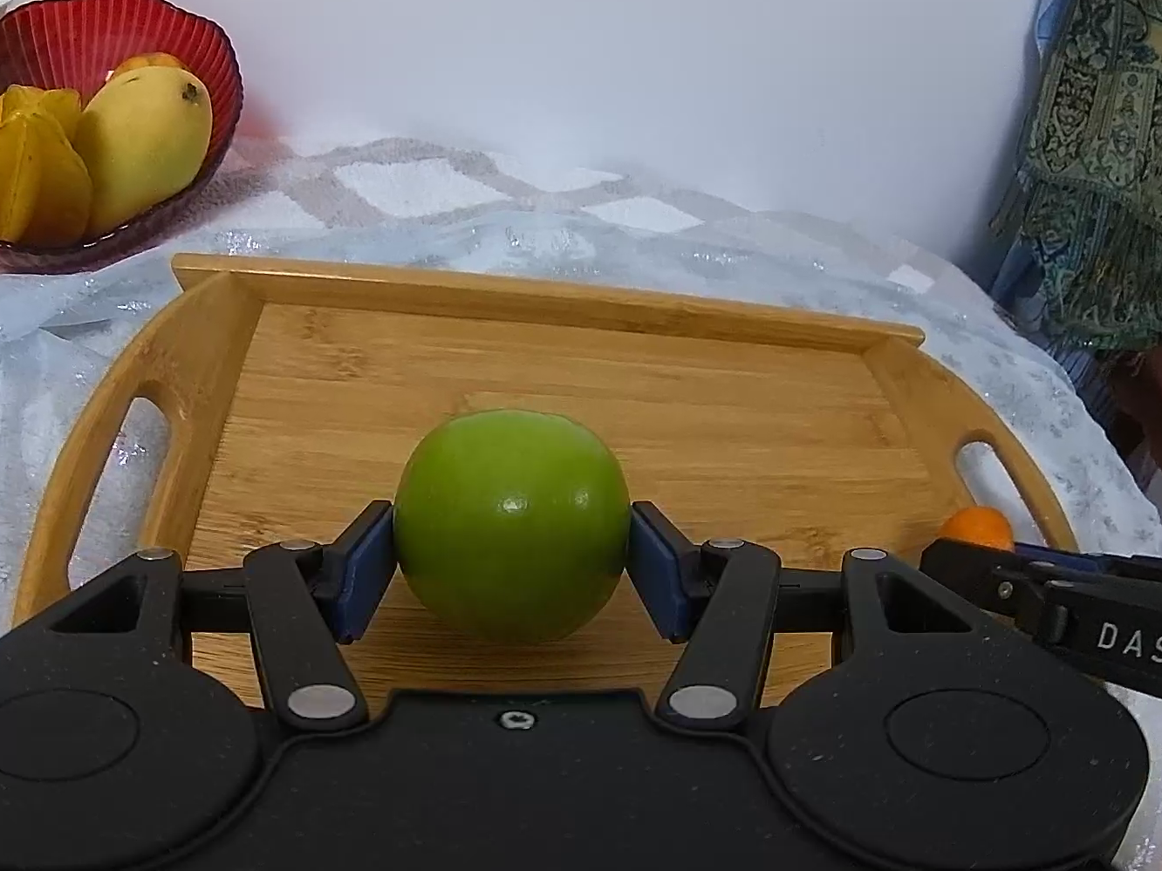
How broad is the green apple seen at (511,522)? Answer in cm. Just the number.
5.0
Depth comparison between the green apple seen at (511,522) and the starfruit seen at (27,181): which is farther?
starfruit
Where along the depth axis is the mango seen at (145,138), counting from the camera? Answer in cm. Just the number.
27.7
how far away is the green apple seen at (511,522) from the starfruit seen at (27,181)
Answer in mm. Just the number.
283
